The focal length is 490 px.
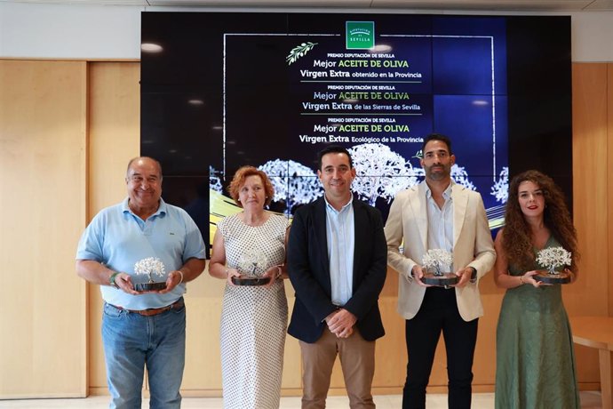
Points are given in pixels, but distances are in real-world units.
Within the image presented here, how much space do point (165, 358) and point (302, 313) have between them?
77 centimetres

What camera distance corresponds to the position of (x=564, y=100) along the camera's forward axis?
4.11 meters

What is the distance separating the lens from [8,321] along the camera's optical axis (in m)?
4.09

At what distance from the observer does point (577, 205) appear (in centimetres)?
426

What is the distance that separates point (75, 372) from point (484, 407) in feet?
11.2

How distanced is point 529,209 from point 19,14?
4220 millimetres

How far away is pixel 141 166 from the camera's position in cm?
257

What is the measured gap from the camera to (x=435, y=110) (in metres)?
4.06

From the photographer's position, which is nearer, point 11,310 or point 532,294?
point 532,294

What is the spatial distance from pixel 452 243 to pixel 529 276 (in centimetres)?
43

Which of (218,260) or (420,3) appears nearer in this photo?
(218,260)

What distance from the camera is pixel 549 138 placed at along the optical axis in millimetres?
4086

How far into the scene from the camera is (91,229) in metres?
2.59

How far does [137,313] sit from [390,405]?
2.41 metres

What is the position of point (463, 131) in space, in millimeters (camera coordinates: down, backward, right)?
(-613, -4066, 1311)

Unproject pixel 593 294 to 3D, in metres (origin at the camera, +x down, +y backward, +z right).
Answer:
(0.80, -4.29, 2.53)

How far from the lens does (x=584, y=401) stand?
4090 millimetres

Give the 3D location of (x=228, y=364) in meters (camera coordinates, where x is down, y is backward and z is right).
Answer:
(0.89, -2.70, -0.43)

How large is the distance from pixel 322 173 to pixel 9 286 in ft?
10.1

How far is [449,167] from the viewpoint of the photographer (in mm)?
2836

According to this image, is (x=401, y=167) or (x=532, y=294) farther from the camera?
(x=401, y=167)
